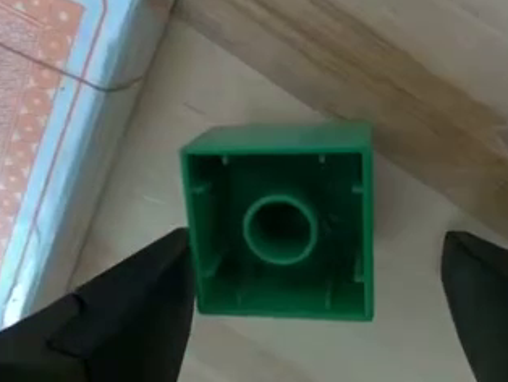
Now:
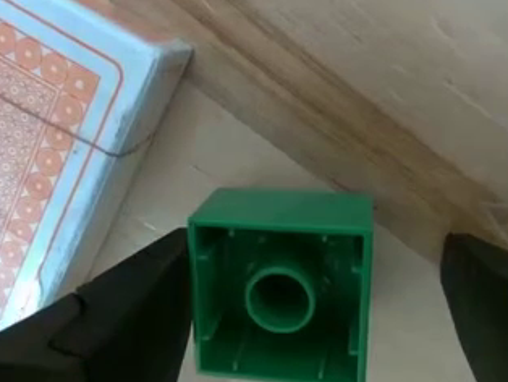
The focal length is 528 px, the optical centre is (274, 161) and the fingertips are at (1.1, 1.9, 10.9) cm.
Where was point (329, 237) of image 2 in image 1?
[327, 158]
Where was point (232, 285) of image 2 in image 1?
[231, 221]
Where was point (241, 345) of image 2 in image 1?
[245, 279]
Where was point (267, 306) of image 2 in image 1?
[268, 237]
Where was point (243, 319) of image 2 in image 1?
[244, 253]
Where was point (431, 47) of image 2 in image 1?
out of view
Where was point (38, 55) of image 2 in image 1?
out of view
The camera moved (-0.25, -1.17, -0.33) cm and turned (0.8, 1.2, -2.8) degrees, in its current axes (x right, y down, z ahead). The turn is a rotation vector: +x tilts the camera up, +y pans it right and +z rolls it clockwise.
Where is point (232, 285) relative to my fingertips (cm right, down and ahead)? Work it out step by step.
Match in image 1: (231, 221)
Lens distortion: small
Without the rotation = (231, 221) rotated by (-0.8, -1.2, 2.8) degrees = (217, 226)
Parallax in y = 226 - 285 = -59 px
Pixels from centre = 226 - 161 = 65 px
Depth = (focal length * move down - pixels from centre * move ahead) / parallax = (528 * (-1.17) - 65 * (-0.33)) / (-59) = (-617.76 - (-21.45)) / (-59) = -596.31 / (-59) = 10.1 cm
Right of the camera = (x - centre x) * depth / focal length = (232 - 274) * 10.1 / 528 = -0.8 cm
Down from the camera = (y - centre y) * depth / focal length = (285 - 161) * 10.1 / 528 = 2.4 cm
Offset = (right, down, depth) - fingertips = (-0.8, 2.4, 10.1) - (1.1, 1.9, 10.9) = (-1.9, 0.5, -0.8) cm
Between the fingers? yes
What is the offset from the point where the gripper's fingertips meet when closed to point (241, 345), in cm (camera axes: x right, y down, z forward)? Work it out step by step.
Match in image 1: (245, 279)
Lens distortion: small
Without the rotation = (245, 279) rotated by (-0.8, -1.2, 2.8) degrees = (228, 285)
Parallax in y = 285 - 345 = -60 px
Pixels from centre = 285 - 161 = 124 px
Depth = (focal length * move down - pixels from centre * move ahead) / parallax = (528 * (-1.17) - 124 * (-0.33)) / (-60) = (-617.76 - (-40.92)) / (-60) = -576.84 / (-60) = 9.6 cm
Right of the camera = (x - centre x) * depth / focal length = (241 - 274) * 9.6 / 528 = -0.6 cm
Down from the camera = (y - centre y) * depth / focal length = (345 - 161) * 9.6 / 528 = 3.3 cm
Offset = (right, down, depth) - fingertips = (-0.6, 3.3, 9.6) - (1.1, 1.9, 10.9) = (-1.7, 1.4, -1.3) cm
Between the fingers? yes
